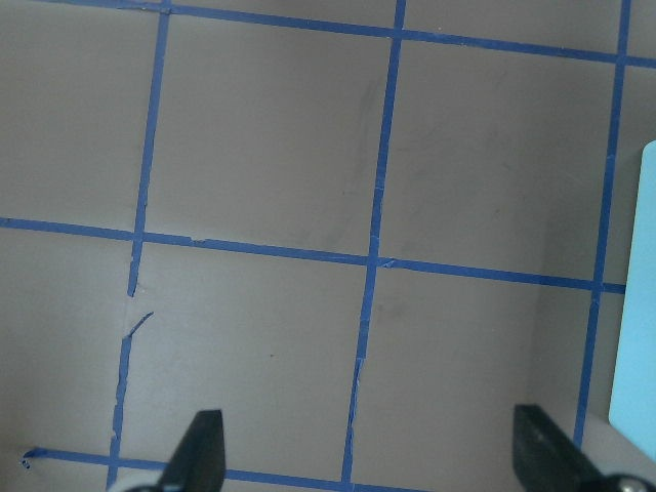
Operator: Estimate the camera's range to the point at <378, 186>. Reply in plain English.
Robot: Estimated at 49.5 centimetres.
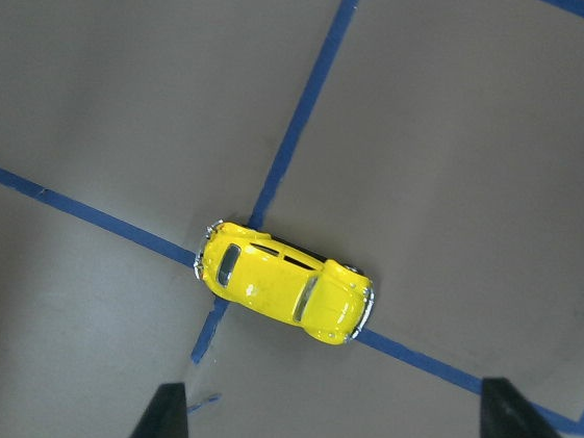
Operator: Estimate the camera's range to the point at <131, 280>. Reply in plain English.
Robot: Estimated at 32.4 centimetres.
